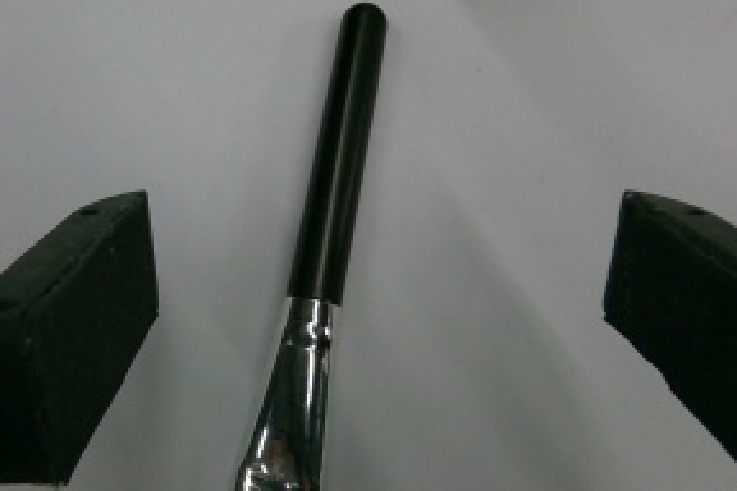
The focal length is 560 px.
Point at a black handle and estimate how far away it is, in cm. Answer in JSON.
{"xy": [323, 246], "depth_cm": 11.9}
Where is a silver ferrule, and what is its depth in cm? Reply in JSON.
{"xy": [282, 461], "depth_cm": 10.6}
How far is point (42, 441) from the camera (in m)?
0.063
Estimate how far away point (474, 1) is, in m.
0.153
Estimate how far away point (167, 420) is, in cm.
11.2
